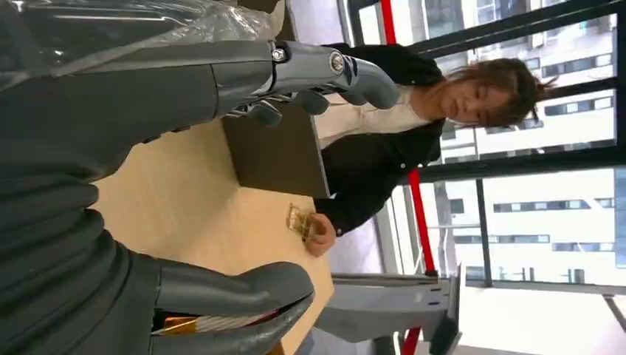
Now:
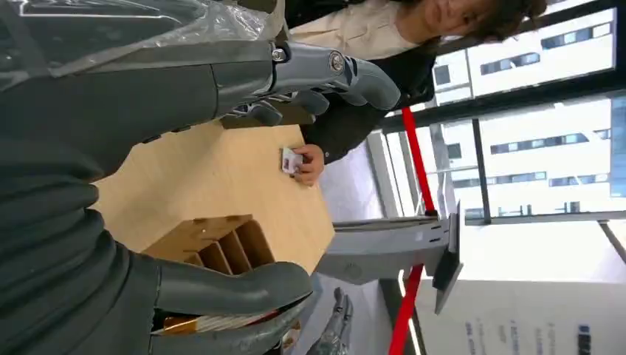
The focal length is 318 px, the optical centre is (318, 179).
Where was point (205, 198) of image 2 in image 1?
[214, 254]
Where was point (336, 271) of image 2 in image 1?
[331, 326]
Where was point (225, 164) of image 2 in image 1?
[236, 220]
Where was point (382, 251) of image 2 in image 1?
[379, 310]
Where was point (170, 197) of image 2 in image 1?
[182, 252]
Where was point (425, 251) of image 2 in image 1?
[423, 314]
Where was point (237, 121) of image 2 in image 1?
[253, 183]
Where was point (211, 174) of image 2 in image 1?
[222, 230]
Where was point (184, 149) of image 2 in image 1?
[200, 206]
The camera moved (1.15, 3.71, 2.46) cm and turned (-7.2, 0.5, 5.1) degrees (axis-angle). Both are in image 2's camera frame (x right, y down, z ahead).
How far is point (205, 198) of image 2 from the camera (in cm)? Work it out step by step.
Same point in image 1: (214, 254)
Lens distortion: small
Without the rotation = (214, 254) rotated by (7.2, -0.5, -5.1) degrees = (219, 222)
Shift in y = 222 − 198 = 24 px
Pixels from centre = 222 − 179 = 43 px
Depth = (focal length × move down − pixels from centre × move ahead) ÷ shift = (318 × 3.71 − 43 × 2.46) ÷ 24 = (1179.78 − 105.78) ÷ 24 = 1074 ÷ 24 = 44.8 cm
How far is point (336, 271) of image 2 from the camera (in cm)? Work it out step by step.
Same point in image 1: (331, 326)
Lens distortion: small
Without the rotation = (331, 326) rotated by (7.2, -0.5, -5.1) degrees = (338, 278)
Shift in y = 278 − 271 = 7 px, too small to triangulate
Estimated depth ≈ 112.3 cm
